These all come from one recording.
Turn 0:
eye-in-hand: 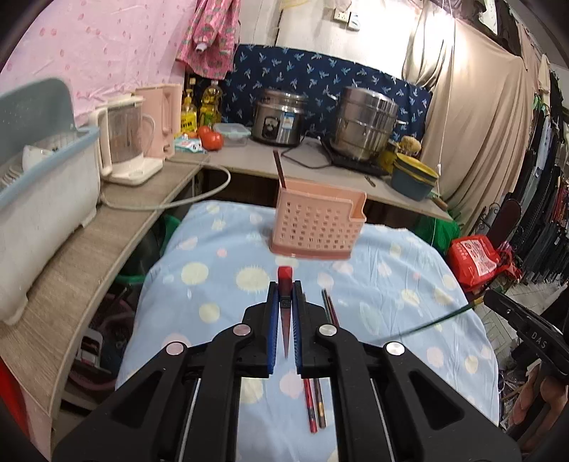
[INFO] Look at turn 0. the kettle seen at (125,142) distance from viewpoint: 41.1cm
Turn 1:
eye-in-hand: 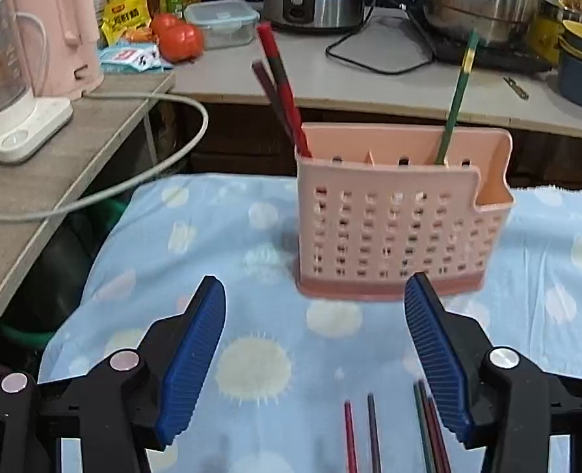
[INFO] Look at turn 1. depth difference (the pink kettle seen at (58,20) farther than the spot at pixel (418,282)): 32.8cm
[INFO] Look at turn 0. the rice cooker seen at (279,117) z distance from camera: 86.9cm
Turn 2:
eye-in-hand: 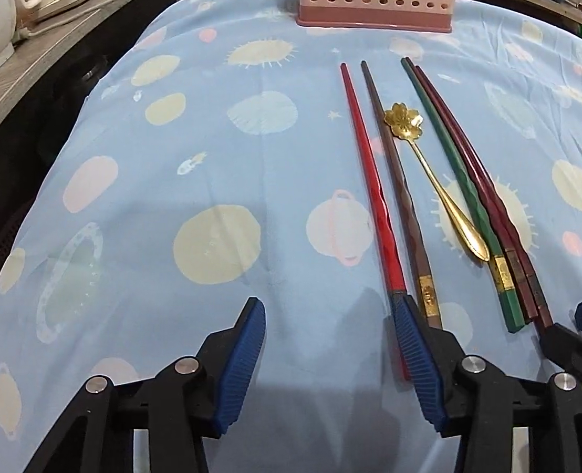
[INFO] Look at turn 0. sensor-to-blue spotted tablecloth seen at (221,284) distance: 36.6cm
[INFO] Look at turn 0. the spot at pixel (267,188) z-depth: 88.0cm
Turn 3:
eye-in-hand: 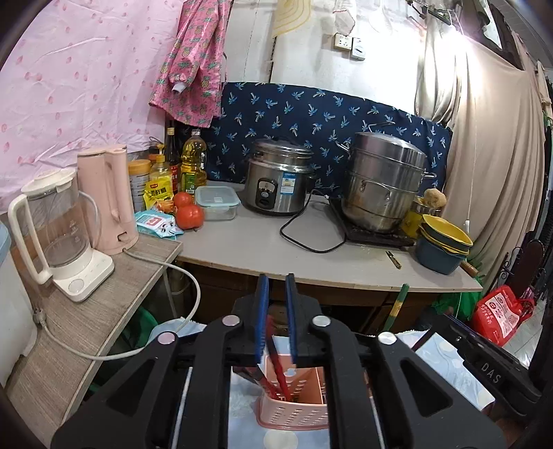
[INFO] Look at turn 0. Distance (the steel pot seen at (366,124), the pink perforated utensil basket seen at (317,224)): 62.5cm
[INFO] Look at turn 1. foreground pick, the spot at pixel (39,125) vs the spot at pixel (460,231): the spot at pixel (460,231)
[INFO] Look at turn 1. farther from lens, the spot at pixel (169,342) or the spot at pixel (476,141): the spot at pixel (476,141)
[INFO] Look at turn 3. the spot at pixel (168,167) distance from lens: 64.8cm
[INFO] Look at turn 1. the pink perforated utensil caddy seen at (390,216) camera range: 30.2cm
